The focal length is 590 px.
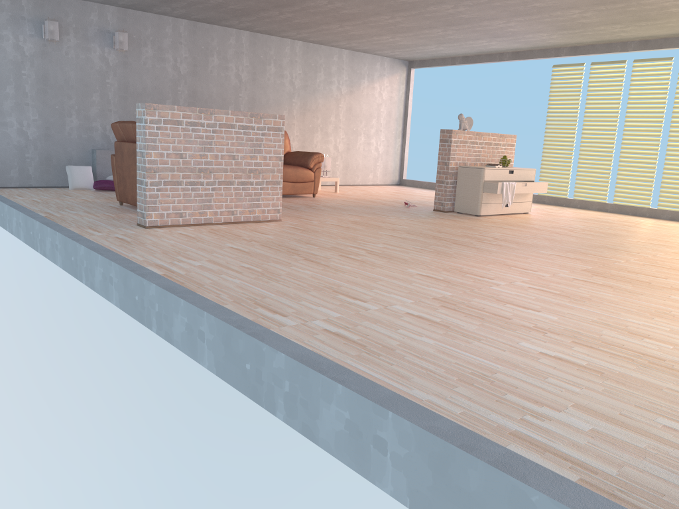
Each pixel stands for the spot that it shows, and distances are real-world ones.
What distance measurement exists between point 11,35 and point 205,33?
2.68 metres

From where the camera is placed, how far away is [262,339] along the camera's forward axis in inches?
81.3

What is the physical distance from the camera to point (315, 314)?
113 inches

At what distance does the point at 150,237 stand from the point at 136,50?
4.76m

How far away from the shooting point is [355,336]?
2581 millimetres

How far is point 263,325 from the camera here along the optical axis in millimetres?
2666

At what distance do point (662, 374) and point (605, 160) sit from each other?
7360 mm

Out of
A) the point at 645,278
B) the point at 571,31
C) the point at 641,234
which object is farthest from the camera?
the point at 571,31

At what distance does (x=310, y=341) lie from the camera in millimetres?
2482

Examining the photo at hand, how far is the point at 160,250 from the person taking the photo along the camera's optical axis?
4186 mm

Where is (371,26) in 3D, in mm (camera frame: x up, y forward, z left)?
(3272, 8447, -462)

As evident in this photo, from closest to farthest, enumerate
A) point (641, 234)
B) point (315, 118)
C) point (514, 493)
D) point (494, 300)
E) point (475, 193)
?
1. point (514, 493)
2. point (494, 300)
3. point (641, 234)
4. point (475, 193)
5. point (315, 118)

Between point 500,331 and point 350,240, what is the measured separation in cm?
246

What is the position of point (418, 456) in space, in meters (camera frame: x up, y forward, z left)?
(-0.52, 1.50, -0.20)

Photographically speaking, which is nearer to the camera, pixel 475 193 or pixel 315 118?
pixel 475 193

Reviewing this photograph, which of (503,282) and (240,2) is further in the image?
(240,2)

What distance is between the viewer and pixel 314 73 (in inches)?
407

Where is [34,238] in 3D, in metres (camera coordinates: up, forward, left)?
(0.12, 4.41, 2.29)

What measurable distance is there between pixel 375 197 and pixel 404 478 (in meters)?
7.86

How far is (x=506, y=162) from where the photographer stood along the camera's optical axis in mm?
7816

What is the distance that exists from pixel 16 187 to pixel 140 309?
5.87 m

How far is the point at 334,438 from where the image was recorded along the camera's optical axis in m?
1.77

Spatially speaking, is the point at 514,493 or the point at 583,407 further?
the point at 583,407
